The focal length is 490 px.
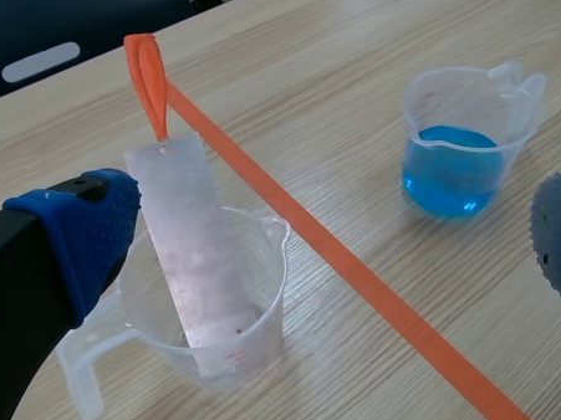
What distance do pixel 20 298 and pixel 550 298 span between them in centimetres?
34.6

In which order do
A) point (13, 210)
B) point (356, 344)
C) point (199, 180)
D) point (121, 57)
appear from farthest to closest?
point (121, 57), point (356, 344), point (199, 180), point (13, 210)

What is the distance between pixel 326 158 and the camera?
437 mm

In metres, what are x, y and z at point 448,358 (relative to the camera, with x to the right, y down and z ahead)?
(0.108, 0.096, 0.314)

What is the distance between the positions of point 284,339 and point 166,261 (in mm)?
99

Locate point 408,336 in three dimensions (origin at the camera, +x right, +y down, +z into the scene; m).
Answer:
(0.085, 0.084, 0.326)

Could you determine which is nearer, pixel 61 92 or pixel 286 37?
pixel 61 92

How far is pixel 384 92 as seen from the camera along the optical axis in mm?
494

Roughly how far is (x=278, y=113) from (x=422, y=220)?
0.181 metres

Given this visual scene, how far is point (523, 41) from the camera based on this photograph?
1.766 feet

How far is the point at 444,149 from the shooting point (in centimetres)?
32.1

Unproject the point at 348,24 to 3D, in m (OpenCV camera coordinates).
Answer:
(0.082, -0.224, 0.581)

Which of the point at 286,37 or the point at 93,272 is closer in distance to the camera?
the point at 93,272

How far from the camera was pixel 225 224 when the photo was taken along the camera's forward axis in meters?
0.292

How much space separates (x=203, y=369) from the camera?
0.273m

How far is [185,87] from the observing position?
20.39 inches

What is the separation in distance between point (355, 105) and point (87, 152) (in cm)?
26.2

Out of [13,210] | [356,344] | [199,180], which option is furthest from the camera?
[356,344]

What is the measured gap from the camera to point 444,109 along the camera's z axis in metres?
0.395

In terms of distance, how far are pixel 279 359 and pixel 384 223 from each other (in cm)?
13.8

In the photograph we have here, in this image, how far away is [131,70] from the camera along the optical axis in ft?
0.873

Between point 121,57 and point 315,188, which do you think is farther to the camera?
point 121,57

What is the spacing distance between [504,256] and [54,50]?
66.8cm
